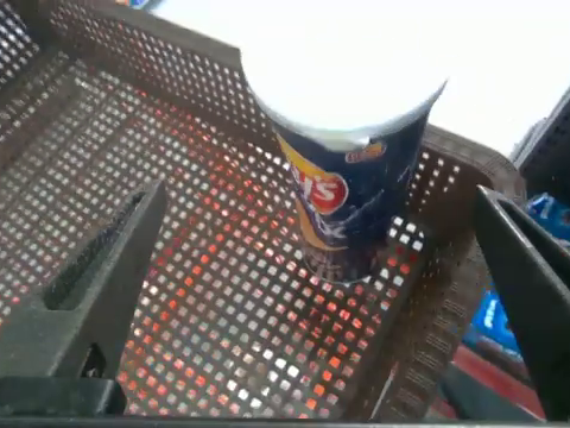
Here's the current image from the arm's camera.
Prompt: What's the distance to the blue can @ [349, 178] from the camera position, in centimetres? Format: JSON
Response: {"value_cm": 13.9}

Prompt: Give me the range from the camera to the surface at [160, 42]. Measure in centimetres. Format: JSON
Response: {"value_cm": 34.1}

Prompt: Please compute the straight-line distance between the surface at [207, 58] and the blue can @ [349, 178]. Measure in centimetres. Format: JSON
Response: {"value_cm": 23.3}

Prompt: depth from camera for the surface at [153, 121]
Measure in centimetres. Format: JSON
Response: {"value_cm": 39.6}

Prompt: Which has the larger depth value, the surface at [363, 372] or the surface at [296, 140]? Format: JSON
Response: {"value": "surface at [363, 372]"}

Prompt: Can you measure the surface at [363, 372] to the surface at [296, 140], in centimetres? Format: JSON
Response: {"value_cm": 21.1}

